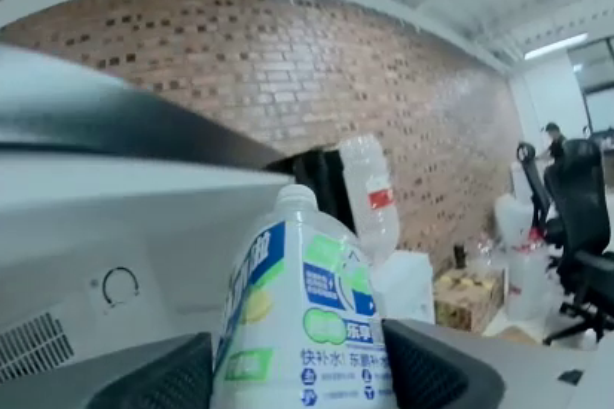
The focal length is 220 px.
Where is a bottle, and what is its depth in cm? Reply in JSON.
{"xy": [367, 182], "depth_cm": 72.3}
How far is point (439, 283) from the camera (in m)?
1.497
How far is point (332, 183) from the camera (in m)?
0.237
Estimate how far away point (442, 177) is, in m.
1.634
